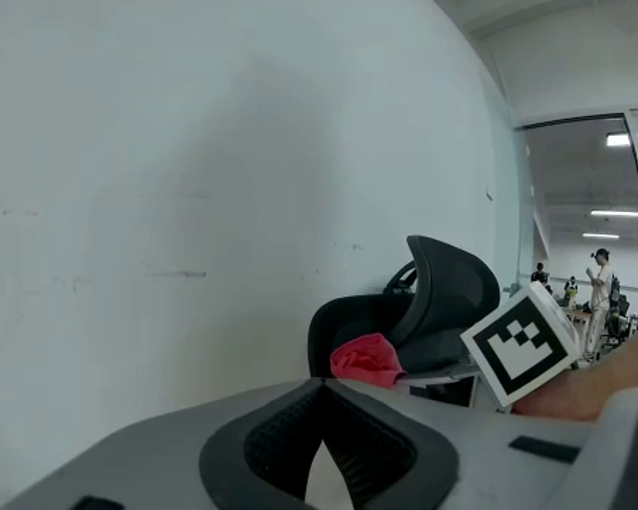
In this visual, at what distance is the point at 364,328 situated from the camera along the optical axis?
304mm

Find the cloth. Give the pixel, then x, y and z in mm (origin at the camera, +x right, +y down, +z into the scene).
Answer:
[363, 359], at (50, 116, 217)

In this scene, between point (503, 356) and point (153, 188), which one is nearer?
point (503, 356)

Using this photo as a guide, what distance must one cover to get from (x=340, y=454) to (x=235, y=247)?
25.6 centimetres

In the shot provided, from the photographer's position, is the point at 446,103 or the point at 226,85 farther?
the point at 446,103

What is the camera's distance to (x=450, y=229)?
0.575m

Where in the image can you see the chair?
(432, 303)

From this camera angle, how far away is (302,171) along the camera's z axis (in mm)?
331

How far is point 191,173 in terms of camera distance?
247mm

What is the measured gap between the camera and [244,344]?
276 mm

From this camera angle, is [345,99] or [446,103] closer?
[345,99]

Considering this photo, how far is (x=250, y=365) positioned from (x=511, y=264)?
4.190 feet

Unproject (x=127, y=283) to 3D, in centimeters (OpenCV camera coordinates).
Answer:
(-23.0, 2.9, 20.4)

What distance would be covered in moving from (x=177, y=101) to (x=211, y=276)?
0.250m

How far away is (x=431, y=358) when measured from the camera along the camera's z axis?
0.366 m

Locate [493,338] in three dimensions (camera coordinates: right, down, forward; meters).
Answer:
(0.127, 0.058, 0.122)

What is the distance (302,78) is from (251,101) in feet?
0.383

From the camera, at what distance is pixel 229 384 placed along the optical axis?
0.847 ft

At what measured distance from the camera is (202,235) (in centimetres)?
25.4
